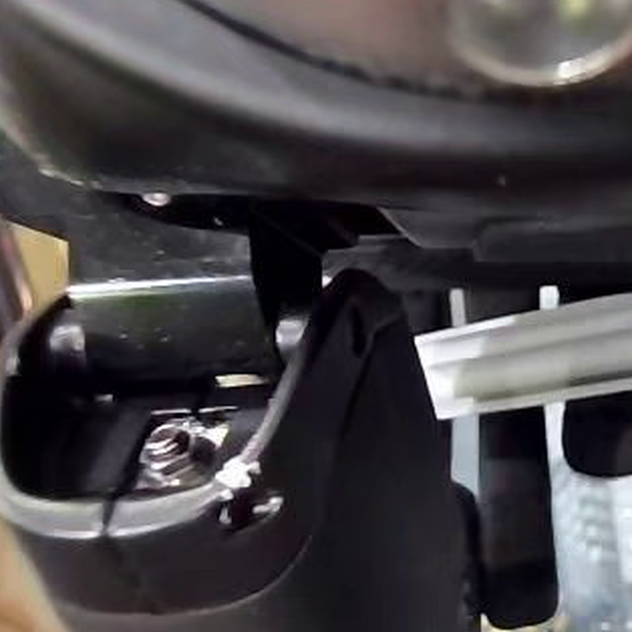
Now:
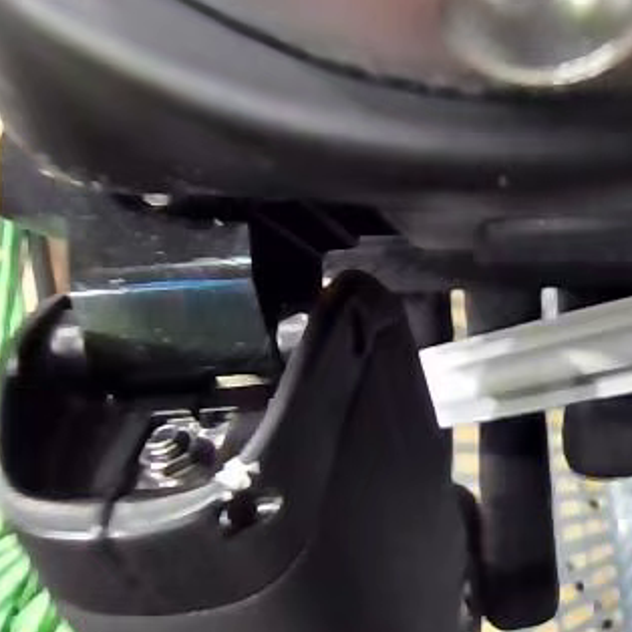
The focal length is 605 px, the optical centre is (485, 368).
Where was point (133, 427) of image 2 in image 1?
on the gripper
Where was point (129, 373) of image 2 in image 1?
on the gripper
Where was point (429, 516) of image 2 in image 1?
on the gripper
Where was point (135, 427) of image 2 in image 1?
on the gripper
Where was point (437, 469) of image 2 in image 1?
on the gripper
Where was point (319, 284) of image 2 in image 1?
on the gripper
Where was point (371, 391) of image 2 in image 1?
on the gripper
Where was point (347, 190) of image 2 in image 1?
on the gripper
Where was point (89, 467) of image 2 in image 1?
on the gripper
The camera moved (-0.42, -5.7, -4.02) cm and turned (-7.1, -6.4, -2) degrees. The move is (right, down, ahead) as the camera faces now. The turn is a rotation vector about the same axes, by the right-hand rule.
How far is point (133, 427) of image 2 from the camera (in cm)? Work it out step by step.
In image 1: it moves with the camera, so can't triangulate
Estimated depth ~ 6.0 cm
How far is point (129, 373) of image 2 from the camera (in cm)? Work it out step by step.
In image 1: it moves with the camera, so can't triangulate
Estimated depth ~ 6.0 cm
